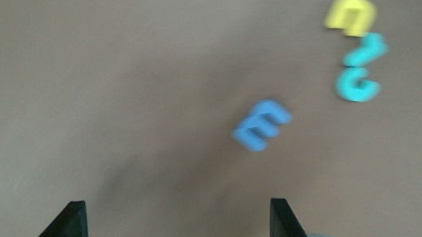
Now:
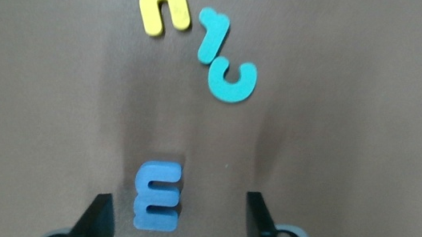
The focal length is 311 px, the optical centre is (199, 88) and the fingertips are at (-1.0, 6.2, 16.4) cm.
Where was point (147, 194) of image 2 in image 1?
[256, 119]
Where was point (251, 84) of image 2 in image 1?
[366, 95]
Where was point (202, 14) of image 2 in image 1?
[370, 35]
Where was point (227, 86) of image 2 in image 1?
[347, 86]
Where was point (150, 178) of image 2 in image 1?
[266, 111]
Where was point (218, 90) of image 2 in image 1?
[339, 84]
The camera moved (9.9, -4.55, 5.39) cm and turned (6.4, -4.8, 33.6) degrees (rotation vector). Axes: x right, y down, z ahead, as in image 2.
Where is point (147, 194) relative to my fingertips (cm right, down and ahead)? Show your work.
Match in image 1: (256, 119)
Lens distortion: small
Without the rotation = (256, 119) rotated by (-6.4, 4.8, -33.6) degrees = (301, 108)
Disparity in x = 301 - 147 = 154 px
Pixels from centre = 301 - 199 = 102 px
Depth = (focal length * move right - pixels from centre * move ahead) / disparity = (311 * 9.9 - 102 * 5.39) / 154 = (3078.9 - 549.78) / 154 = 2529.12 / 154 = 16.4 cm
Right of the camera = (x - centre x) * depth / focal length = (147 - 199) * 16.4 / 311 = -2.7 cm
Down from the camera = (y - centre y) * depth / focal length = (194 - 88) * 16.4 / 311 = 5.6 cm
From the fingertips = (right, down, depth) - fingertips = (-2.7, 5.6, 16.4) - (-1.0, 6.2, 16.4) = (-1.7, -0.6, 0.0) cm
Between the fingers? yes
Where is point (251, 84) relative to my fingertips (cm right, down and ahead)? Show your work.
Match in image 1: (366, 95)
Lens distortion: small
Without the rotation = (366, 95) rotated by (-6.4, 4.8, -33.6) degrees = (383, 24)
Disparity in x = 383 - 251 = 132 px
Pixels from centre = 383 - 199 = 184 px
Depth = (focal length * move right - pixels from centre * move ahead) / disparity = (311 * 9.9 - 184 * 5.39) / 132 = (3078.9 - 991.76) / 132 = 2087.14 / 132 = 15.8 cm
Right of the camera = (x - centre x) * depth / focal length = (251 - 199) * 15.8 / 311 = 2.6 cm
Down from the camera = (y - centre y) * depth / focal length = (84 - 88) * 15.8 / 311 = -0.2 cm
From the fingertips = (right, down, depth) - fingertips = (2.6, -0.2, 15.8) - (-1.0, 6.2, 16.4) = (3.6, -6.4, -0.6) cm
Between the fingers? no
